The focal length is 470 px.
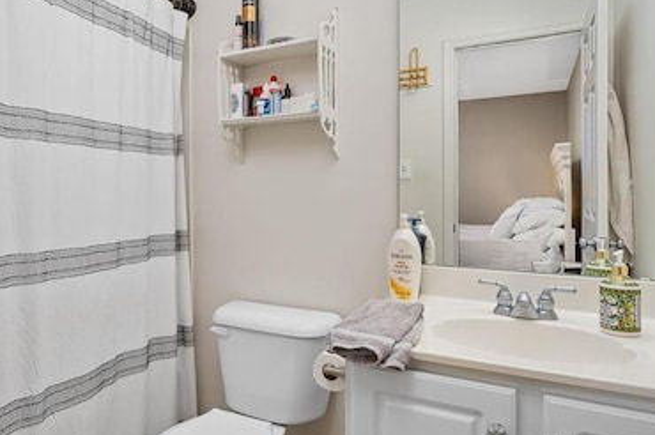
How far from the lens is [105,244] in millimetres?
1521

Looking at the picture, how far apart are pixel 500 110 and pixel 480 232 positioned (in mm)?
381

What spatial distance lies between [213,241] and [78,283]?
596 millimetres

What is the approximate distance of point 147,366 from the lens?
67.4 inches

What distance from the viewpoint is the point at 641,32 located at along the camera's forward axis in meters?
1.32

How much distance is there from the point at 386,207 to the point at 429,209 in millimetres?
140

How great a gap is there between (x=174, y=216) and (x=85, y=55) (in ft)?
2.23

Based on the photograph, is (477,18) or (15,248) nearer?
(15,248)

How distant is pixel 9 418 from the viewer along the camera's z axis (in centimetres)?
122

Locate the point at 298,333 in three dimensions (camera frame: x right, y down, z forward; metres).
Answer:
(-0.10, 0.38, 1.54)

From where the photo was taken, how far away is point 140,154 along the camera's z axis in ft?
5.47

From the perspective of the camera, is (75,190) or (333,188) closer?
(75,190)

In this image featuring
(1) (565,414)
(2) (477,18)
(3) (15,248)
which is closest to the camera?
(1) (565,414)

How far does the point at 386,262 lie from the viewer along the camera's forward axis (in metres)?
1.62

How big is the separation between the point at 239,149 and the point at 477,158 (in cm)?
88

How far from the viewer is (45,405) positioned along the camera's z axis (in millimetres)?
1324

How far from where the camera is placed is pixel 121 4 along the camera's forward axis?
1.56 m

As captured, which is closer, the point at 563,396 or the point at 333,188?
the point at 563,396

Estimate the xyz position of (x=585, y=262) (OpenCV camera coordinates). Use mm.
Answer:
(721, 124, 1414)

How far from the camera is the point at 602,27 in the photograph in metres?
1.36

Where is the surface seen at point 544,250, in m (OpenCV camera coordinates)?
(0.63, 0.09, 1.45)

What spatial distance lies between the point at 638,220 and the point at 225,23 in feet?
5.12

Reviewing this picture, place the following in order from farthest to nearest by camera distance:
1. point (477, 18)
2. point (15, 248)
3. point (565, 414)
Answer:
point (477, 18), point (15, 248), point (565, 414)
